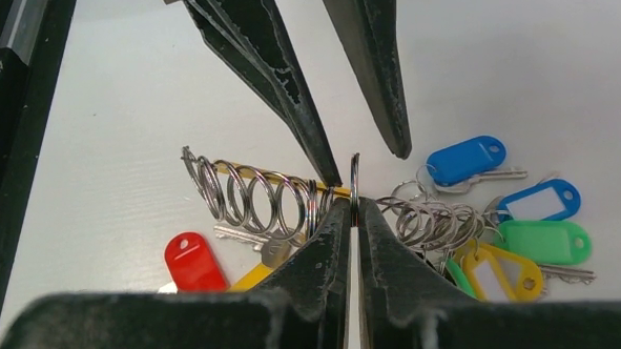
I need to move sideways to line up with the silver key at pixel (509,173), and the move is 0.09 metres to the right.
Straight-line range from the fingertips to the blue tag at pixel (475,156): 0.13 metres.
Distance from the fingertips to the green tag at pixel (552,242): 0.13 metres.
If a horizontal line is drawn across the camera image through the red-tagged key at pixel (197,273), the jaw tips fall above it.
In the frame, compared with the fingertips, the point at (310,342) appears lower.
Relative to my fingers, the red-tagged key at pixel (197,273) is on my left.
